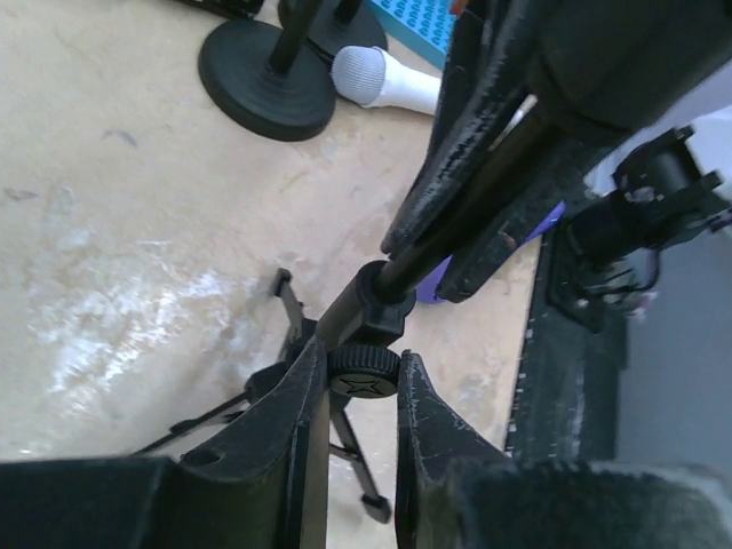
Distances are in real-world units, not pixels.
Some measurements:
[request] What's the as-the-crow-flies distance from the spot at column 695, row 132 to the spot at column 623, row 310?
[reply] 192 mm
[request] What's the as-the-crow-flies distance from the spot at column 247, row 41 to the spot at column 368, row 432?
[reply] 375 mm
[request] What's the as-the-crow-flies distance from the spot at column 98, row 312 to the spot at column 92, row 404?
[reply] 48 mm
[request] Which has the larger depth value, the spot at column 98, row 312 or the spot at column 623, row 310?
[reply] The spot at column 623, row 310
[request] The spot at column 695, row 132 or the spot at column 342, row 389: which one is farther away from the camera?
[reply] The spot at column 695, row 132
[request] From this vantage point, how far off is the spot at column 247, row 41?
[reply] 384 mm
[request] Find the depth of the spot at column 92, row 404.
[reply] 246 mm
